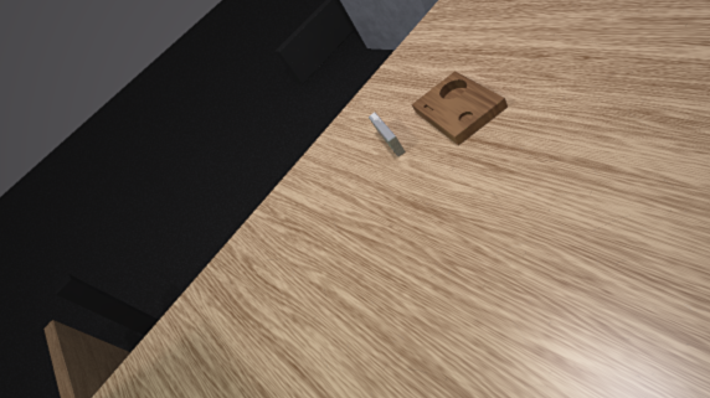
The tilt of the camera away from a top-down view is 48 deg.
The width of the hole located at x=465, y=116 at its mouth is 15 mm.
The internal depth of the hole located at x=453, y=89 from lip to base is 12 mm.
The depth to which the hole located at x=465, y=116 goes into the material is 4 mm.
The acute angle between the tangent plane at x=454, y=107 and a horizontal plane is 0 deg.
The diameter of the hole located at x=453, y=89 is 31 mm.
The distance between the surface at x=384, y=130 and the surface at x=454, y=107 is 77 mm.
